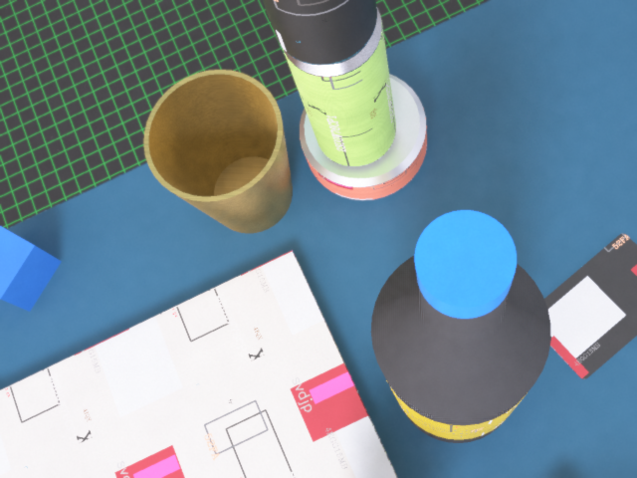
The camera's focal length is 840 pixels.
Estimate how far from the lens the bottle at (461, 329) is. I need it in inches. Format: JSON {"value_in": 11.0}
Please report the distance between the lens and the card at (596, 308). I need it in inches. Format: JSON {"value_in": 21.1}
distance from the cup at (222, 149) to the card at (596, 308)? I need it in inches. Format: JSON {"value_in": 10.6}
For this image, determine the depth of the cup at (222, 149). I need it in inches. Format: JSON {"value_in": 22.8}
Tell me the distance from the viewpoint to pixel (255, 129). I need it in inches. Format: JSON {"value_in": 22.0}
